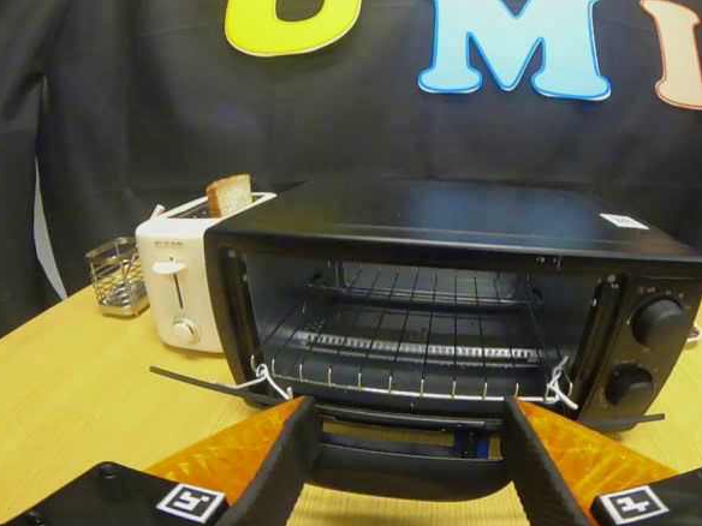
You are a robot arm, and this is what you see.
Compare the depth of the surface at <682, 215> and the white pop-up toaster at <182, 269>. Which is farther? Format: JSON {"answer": "surface at <682, 215>"}
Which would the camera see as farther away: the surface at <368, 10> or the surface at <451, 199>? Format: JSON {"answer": "surface at <368, 10>"}
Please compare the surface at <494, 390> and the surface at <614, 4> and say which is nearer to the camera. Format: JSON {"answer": "surface at <494, 390>"}
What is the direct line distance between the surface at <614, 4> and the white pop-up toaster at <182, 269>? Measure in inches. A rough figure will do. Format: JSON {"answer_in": 35}
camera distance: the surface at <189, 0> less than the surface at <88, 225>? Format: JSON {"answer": true}
